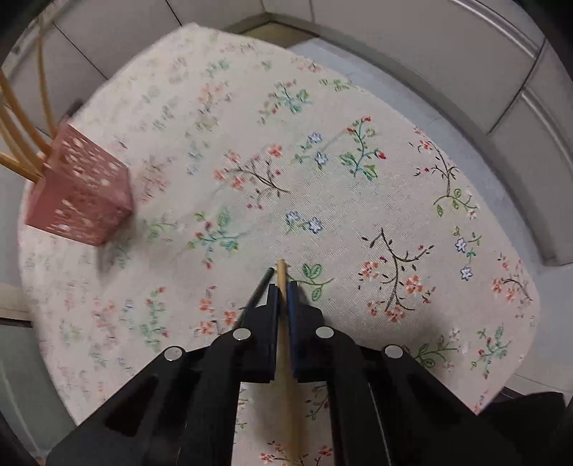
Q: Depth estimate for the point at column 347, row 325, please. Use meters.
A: ~0.114 meters
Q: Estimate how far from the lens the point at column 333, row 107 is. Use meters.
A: ~0.148 meters
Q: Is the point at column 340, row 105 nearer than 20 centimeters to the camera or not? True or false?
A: true
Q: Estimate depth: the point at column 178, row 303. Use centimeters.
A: ~13.9 centimeters
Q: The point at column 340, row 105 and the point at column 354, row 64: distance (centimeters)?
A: ~66.5 centimeters
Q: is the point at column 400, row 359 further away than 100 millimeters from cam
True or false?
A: false
